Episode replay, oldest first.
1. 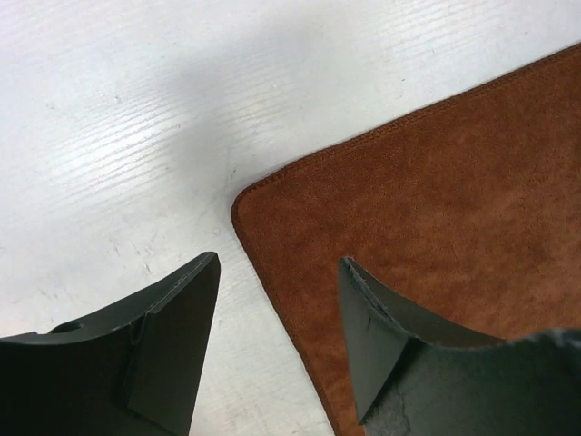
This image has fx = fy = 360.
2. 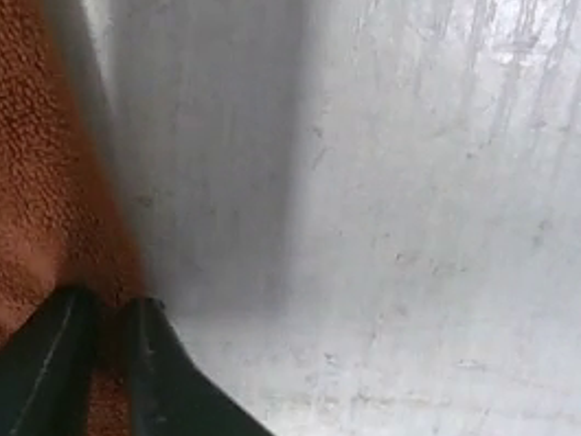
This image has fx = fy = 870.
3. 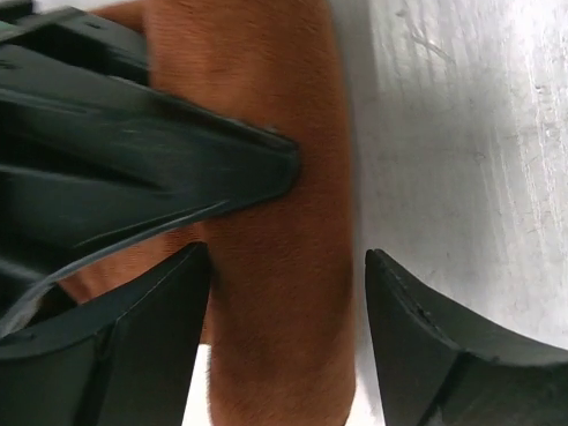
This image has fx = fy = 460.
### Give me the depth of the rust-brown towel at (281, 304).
13.4 cm

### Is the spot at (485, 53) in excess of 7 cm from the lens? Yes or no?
Yes

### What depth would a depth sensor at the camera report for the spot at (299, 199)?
12.8 cm

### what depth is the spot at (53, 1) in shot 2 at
11.8 cm

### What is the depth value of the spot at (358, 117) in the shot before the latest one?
12.7 cm

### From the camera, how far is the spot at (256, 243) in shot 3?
13.1 cm

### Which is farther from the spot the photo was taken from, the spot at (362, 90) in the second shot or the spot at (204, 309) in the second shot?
The spot at (204, 309) in the second shot

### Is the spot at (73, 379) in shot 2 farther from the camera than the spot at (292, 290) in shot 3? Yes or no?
No

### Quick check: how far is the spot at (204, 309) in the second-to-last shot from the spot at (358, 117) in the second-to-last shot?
4.6 cm

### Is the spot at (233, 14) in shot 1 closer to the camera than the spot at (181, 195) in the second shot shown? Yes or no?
No

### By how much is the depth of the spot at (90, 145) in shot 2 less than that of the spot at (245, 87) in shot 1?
8.6 cm

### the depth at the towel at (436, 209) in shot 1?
26.4 cm

